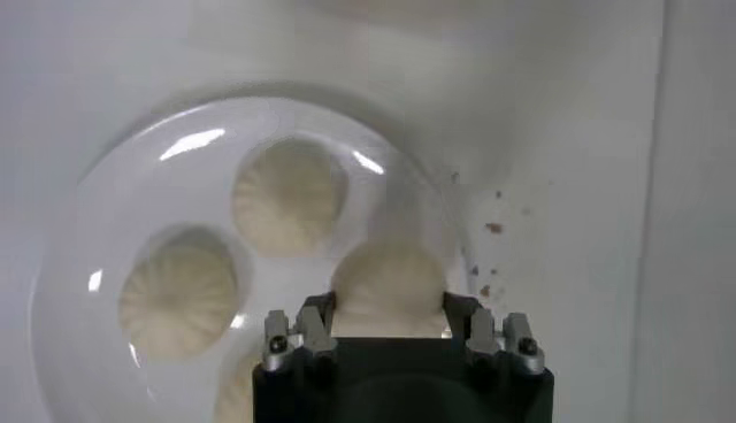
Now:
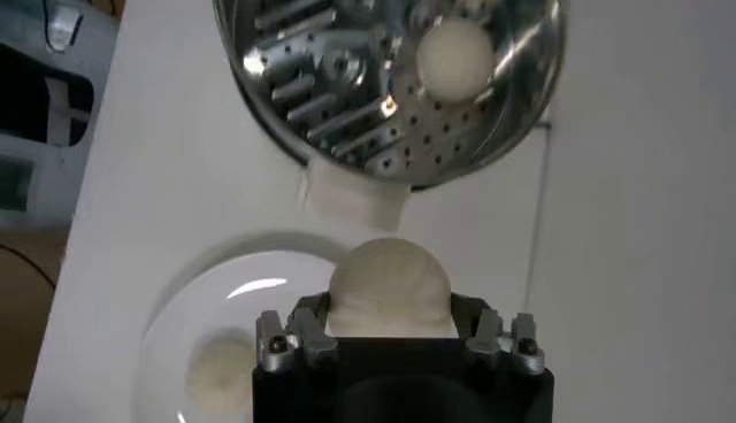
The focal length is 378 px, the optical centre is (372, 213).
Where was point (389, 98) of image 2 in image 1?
out of view
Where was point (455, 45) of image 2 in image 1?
out of view
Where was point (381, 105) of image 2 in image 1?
out of view
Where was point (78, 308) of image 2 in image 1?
out of view
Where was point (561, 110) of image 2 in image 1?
out of view
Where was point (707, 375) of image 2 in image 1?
out of view
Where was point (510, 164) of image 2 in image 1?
out of view
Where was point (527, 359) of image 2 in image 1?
on the gripper
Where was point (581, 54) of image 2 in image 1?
out of view
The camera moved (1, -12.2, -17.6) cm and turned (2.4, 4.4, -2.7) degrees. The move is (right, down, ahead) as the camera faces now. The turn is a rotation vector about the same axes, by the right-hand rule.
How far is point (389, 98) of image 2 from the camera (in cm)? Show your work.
Match in image 1: out of view, so can't triangulate
Estimated depth ≈ 36.7 cm
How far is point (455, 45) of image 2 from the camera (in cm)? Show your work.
Match in image 1: out of view, so can't triangulate
Estimated depth ≈ 33.7 cm
